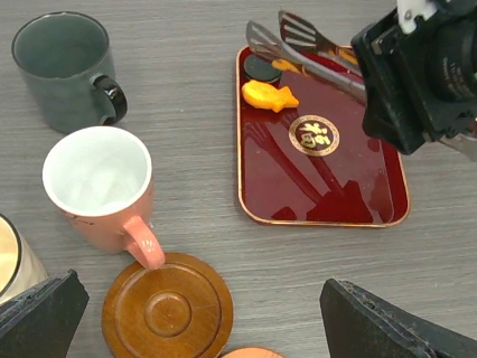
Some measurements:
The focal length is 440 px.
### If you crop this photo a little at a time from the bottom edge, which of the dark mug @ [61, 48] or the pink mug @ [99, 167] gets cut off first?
the pink mug

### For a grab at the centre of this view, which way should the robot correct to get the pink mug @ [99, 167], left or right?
left

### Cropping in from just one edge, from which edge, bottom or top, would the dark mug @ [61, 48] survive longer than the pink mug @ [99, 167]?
bottom

